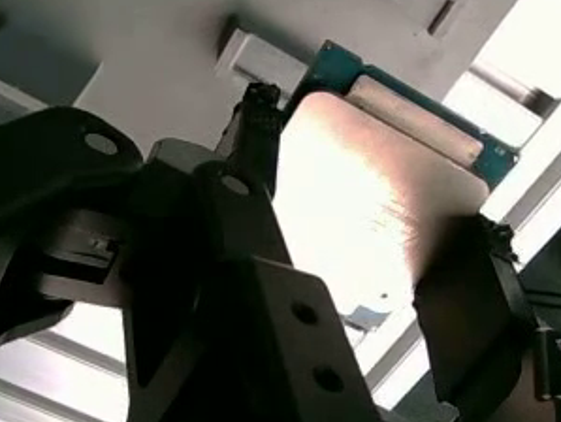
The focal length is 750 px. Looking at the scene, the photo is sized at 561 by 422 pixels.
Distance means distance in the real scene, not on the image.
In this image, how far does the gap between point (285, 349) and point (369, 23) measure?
187 mm

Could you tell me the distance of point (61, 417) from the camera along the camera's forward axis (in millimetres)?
362

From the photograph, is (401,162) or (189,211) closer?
(189,211)

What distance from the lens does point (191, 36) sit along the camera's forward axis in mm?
255

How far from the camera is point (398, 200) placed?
14.4 cm

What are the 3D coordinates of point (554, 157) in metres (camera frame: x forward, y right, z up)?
(0.280, 0.104, 0.020)

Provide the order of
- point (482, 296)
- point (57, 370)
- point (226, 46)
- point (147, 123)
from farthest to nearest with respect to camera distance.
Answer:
point (57, 370), point (147, 123), point (226, 46), point (482, 296)

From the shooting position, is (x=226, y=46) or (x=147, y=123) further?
(x=147, y=123)

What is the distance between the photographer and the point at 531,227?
29.5 centimetres

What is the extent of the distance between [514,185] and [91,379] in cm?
20.8

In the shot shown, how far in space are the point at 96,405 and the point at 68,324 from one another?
0.050 metres

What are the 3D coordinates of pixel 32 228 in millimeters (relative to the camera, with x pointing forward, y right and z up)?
(98, -32, -2)

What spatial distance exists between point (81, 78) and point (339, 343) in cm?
19.1

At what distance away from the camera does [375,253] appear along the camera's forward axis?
0.493ft

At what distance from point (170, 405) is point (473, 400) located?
0.191 feet

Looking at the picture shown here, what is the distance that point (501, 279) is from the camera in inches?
5.23

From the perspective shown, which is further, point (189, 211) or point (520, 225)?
point (520, 225)

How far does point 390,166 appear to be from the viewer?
0.460ft

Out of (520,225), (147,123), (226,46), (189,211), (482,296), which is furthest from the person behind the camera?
(520,225)

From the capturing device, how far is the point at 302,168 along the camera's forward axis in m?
0.140

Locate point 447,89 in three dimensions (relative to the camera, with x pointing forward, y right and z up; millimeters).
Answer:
(261, 58, 42)

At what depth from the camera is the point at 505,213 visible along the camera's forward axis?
0.293 meters

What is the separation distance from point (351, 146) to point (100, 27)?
147 millimetres
